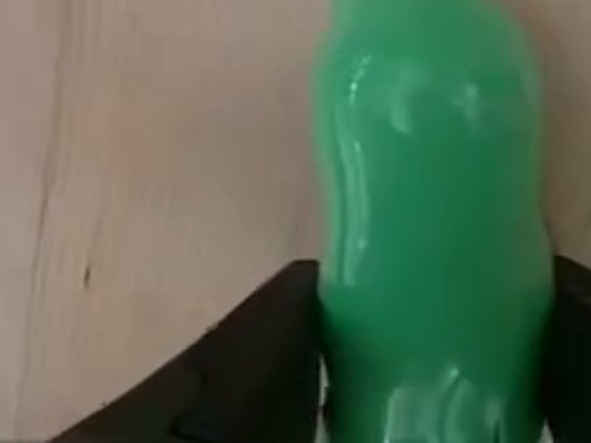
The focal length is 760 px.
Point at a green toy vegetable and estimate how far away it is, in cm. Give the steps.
Pixel: (437, 289)
Edges: (323, 239), (544, 241)
Size in pixels = sqrt((544 - 323)^2 + (241 - 239)^2) = 221 px
Actual size: about 2.6 cm
Depth = focal length * actual size / size in pixels = 760 * 2.6 / 221 = 8.9 cm
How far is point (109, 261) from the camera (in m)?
0.12
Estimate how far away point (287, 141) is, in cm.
10.7
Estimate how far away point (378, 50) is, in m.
0.08
